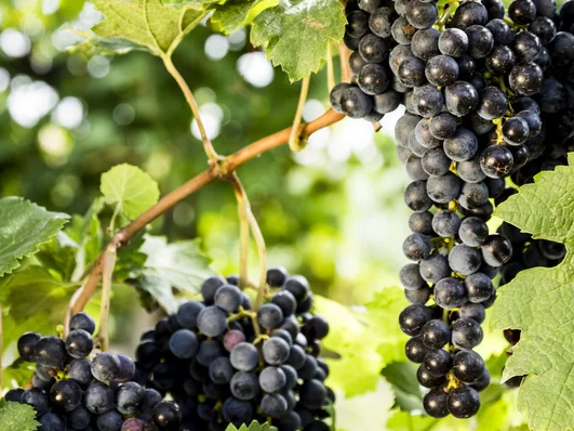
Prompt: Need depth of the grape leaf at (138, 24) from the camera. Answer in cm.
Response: It's 69.4 centimeters away.

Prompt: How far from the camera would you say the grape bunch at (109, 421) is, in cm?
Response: About 63.5 centimeters.

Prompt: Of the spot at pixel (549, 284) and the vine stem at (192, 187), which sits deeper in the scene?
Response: The vine stem at (192, 187), it's more distant.

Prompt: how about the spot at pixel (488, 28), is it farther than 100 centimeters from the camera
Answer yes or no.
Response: no

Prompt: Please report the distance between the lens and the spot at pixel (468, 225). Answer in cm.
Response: Roughly 58.3 centimeters from the viewpoint.

